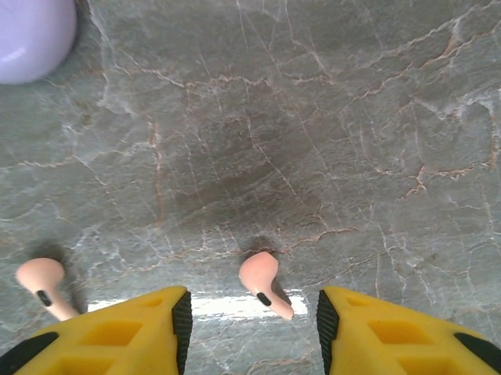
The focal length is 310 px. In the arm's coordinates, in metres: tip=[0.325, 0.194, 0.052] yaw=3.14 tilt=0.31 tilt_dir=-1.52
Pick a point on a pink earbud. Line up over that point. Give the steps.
Pink earbud: pixel (41, 273)
Spot straight below the gripper: (255, 264)
Error right in the picture ≈ -0.083 m
Error up in the picture ≈ -0.002 m
Picture right, in the arm's axes = (cos(yaw), sin(yaw)) = (cos(3.14), sin(3.14)) = (-1.000, 0.002)
Picture up, in the arm's axes = (-sin(yaw), cos(yaw)) = (-0.002, -1.000)
Move = error right · picture right + error up · picture up = -0.083 · (-1.000, 0.002) + (-0.002) · (-0.002, -1.000) = (0.083, 0.002) m
New position = tip + move = (0.325, 0.194) + (0.083, 0.002) = (0.408, 0.196) m
Distance to move = √(0.083² + 0.002²) = 0.083 m
Lined up already (within 0.02 m)? 0.083 ≥ 0.02, so no
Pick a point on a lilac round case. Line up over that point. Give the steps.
Lilac round case: pixel (37, 27)
Spot straight below the gripper: (255, 264)
Error right in the picture ≈ -0.069 m
Error up in the picture ≈ 0.085 m
Picture right, in the arm's axes = (cos(yaw), sin(yaw)) = (cos(3.14), sin(3.14)) = (-1.000, 0.002)
Picture up, in the arm's axes = (-sin(yaw), cos(yaw)) = (-0.002, -1.000)
Move = error right · picture right + error up · picture up = -0.069 · (-1.000, 0.002) + 0.085 · (-0.002, -1.000) = (0.069, -0.085) m
New position = tip + move = (0.325, 0.194) + (0.069, -0.085) = (0.394, 0.109) m
Distance to move = √(0.069² + (-0.085)²) = 0.109 m
Lined up already (within 0.02 m)? 0.109 ≥ 0.02, so no
